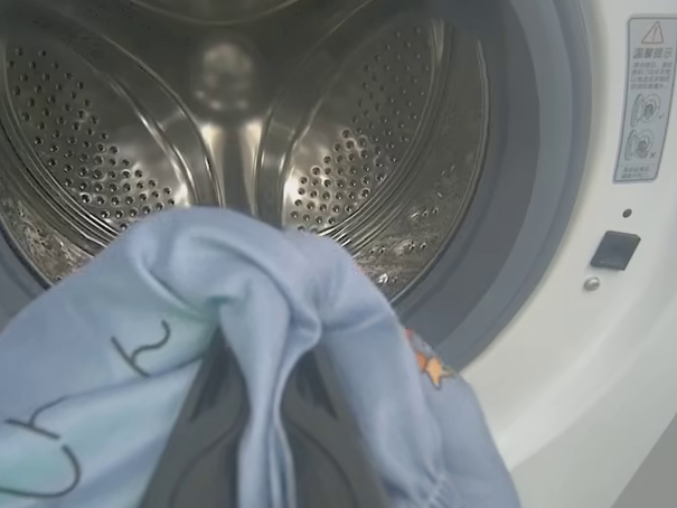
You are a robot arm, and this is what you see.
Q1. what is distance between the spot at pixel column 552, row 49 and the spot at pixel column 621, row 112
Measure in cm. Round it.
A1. 5 centimeters

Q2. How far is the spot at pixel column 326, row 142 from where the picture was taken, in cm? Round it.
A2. 55 centimeters

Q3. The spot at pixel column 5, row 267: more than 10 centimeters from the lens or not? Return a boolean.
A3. True

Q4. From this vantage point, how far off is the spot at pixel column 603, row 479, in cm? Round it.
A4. 38 centimeters

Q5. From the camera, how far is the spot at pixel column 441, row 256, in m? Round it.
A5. 0.34 meters

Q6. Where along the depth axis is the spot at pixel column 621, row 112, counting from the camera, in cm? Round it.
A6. 26 centimeters

